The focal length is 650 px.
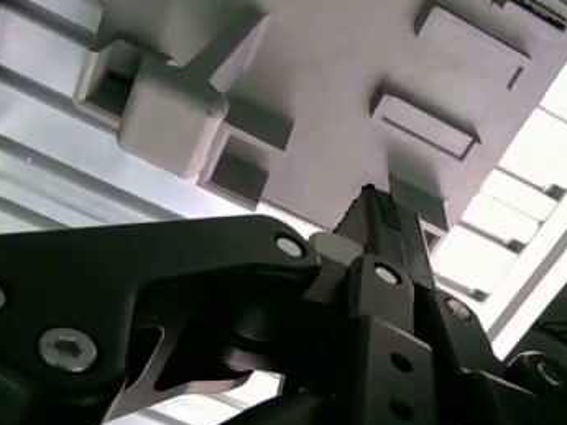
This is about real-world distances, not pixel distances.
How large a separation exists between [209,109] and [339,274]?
0.338ft

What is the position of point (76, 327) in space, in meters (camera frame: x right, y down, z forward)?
(-0.025, 0.014, 0.079)

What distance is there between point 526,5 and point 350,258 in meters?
0.21

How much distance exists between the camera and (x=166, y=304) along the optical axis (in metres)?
0.10

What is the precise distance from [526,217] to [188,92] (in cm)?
23.5

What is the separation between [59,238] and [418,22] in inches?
10.47

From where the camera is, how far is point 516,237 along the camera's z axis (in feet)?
1.23

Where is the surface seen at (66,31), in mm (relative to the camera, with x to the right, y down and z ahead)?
(-112, -93, 355)

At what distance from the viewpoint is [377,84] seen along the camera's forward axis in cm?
33.8

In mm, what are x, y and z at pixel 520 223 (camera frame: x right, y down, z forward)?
(138, 7, 370)

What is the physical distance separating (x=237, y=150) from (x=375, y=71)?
0.09 m

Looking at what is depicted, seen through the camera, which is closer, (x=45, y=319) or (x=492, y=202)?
(x=45, y=319)

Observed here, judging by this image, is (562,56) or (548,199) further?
(548,199)

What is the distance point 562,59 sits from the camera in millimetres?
321

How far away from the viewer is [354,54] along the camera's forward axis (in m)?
0.33

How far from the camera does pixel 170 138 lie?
216 mm

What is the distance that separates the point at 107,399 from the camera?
74 mm

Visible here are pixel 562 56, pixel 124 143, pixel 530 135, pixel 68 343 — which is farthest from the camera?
pixel 530 135

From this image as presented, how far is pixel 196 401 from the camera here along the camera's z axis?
45.7 centimetres

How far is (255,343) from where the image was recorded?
0.371ft

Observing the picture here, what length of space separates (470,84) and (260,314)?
0.835 ft

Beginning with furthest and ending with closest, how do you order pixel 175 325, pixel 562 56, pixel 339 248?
pixel 562 56
pixel 339 248
pixel 175 325
